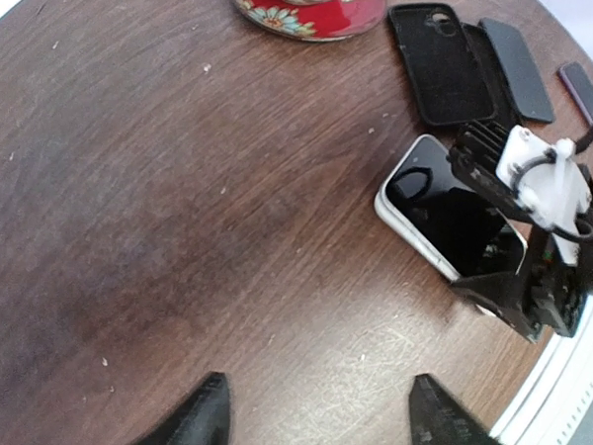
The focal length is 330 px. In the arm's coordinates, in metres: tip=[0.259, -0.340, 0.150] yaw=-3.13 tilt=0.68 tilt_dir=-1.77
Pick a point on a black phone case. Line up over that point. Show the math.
Black phone case: at (443, 66)
Where the gripper would land: (286, 338)
Error right in the image: about 0.141 m
Error up in the image: about 0.242 m
Image right, in the arm's axes = (cos(yaw), sin(yaw)) = (cos(-3.13), sin(-3.13)) = (-1.000, -0.012)
Image up, in the arm's axes = (-sin(yaw), cos(yaw)) = (0.012, -1.000)
Move = error right * image right + error up * image up = 0.141 * (-1.000, -0.012) + 0.242 * (0.012, -1.000) = (-0.138, -0.244) m
New position = tip + move = (0.259, -0.340) + (-0.138, -0.244) = (0.121, -0.584) m
Distance to move = sqrt((-0.138)^2 + (-0.244)^2) = 0.280 m
Already lined up (within 0.02 m)? 0.280 >= 0.02, so no
